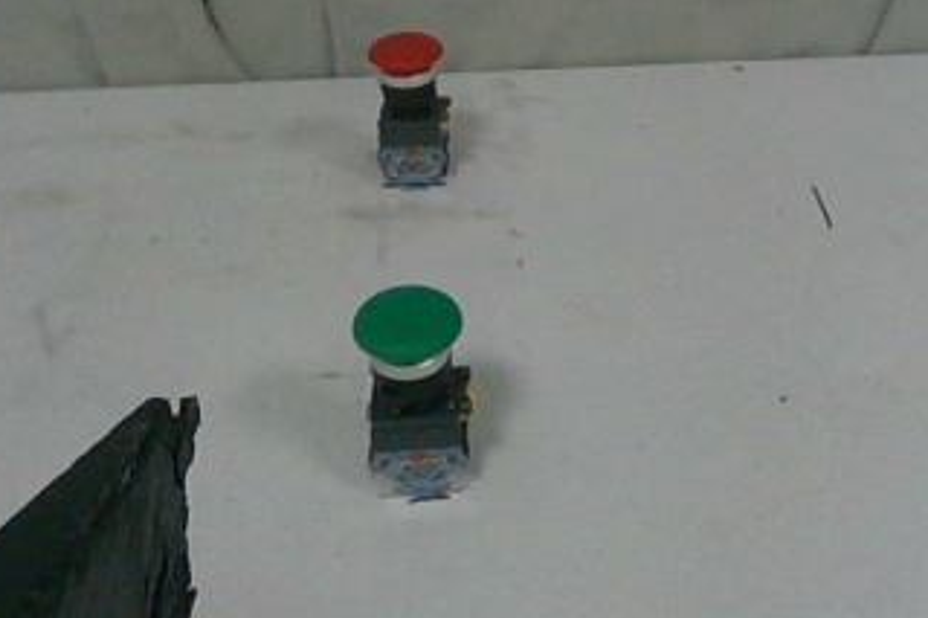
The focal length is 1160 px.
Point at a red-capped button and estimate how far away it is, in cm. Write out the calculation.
Pixel: (404, 56)
Opposite edges: (369, 55), (442, 55)
Size in pixels = 442 - 369 = 73 px
Real size ≈ 3.7 cm
Depth = focal length * real size / size in pixels = 1160 * 3.7 / 73 = 58.8 cm
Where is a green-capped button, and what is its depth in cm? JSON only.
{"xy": [410, 326], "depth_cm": 40.6}
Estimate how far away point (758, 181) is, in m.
0.612
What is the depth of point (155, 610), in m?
0.092
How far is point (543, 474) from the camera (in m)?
0.442
